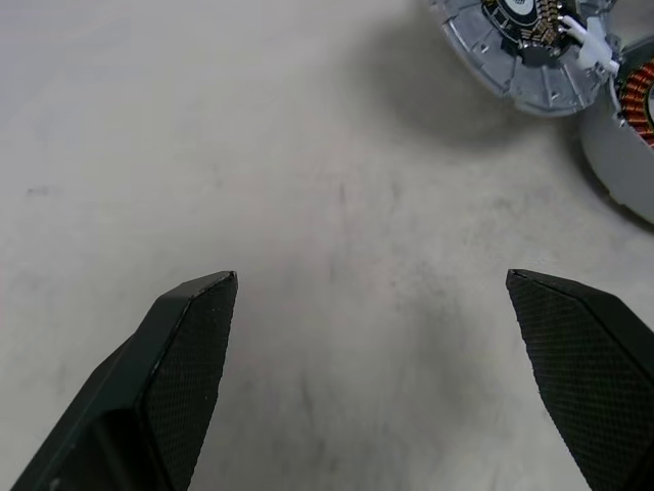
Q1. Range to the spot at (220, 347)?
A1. around 3.5 inches

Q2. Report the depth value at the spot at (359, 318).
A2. around 5.3 inches

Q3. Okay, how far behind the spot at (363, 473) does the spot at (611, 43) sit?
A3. around 1.2 inches

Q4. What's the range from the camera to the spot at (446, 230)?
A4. around 5.9 inches

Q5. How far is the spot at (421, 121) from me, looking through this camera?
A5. around 6.9 inches

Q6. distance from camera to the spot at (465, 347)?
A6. around 5.0 inches

